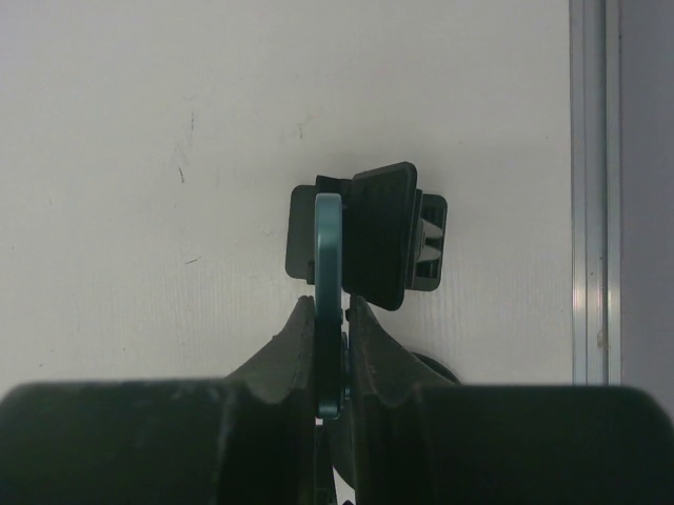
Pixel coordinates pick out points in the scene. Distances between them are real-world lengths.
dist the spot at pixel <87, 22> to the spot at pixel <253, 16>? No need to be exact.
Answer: I'd say 14cm.
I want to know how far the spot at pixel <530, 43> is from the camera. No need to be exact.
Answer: The camera is 29cm from the spot at pixel <530, 43>.
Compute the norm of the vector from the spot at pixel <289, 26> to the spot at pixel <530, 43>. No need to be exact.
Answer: roughly 18cm
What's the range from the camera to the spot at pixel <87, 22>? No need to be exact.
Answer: 33cm or so.
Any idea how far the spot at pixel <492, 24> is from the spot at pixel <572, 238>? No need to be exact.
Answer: Straight line: 16cm.
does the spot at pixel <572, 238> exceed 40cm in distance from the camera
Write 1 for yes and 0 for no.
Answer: 0
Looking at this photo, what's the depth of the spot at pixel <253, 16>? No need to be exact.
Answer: It's about 31cm away.
